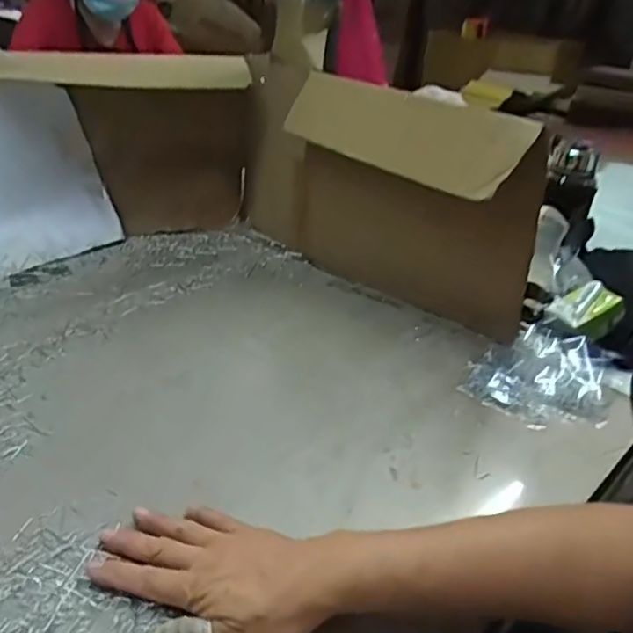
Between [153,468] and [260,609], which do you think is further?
[153,468]

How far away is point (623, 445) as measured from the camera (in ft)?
1.894

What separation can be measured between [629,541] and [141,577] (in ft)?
0.973

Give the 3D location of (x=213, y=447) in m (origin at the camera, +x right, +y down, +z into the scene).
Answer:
(-0.091, 0.115, 0.529)

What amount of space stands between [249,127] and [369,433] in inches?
21.68

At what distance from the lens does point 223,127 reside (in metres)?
0.941

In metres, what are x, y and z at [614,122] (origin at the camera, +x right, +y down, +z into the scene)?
(1.257, -0.819, 2.548)

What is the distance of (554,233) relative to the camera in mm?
862

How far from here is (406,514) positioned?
1.590ft

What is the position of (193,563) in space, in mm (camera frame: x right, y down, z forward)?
(-81, 163, 398)

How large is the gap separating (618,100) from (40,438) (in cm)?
270.3

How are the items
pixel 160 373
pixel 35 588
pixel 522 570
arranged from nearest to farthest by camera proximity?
pixel 522 570, pixel 35 588, pixel 160 373

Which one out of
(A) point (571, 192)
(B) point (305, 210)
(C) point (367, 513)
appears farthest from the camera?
(A) point (571, 192)

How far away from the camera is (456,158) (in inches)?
26.60

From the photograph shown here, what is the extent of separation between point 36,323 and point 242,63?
1.568ft

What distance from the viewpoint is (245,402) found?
592mm

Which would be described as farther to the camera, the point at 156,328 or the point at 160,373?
the point at 156,328

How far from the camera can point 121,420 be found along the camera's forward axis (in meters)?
0.546

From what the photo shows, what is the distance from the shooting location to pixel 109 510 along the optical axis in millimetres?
467

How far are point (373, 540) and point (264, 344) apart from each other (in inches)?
13.98

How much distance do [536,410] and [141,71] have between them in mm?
710

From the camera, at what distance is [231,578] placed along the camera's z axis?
377mm

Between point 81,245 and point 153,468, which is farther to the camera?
point 81,245
